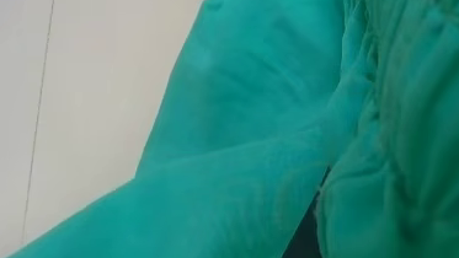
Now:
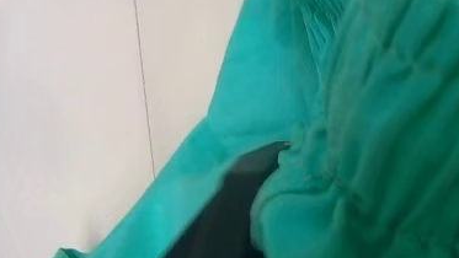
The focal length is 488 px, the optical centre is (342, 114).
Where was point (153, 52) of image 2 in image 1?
[54, 104]
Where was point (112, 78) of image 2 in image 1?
[6, 123]
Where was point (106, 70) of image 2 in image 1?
[2, 115]
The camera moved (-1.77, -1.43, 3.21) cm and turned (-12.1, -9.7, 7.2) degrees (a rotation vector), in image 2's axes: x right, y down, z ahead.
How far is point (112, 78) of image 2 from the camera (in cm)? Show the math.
Same point in image 1: (6, 123)
Lens distortion: too large to triangulate
Depth ≈ 27.1 cm
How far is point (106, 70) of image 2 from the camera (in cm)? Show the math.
Same point in image 1: (2, 115)
Lens distortion: too large to triangulate
Depth ≈ 27.6 cm
